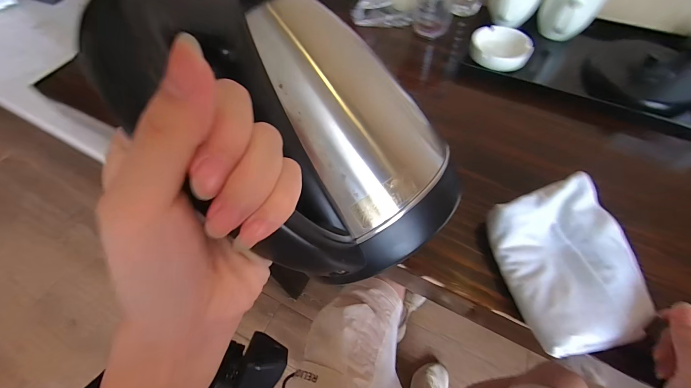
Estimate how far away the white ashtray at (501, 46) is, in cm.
46.3
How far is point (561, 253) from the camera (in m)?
0.263
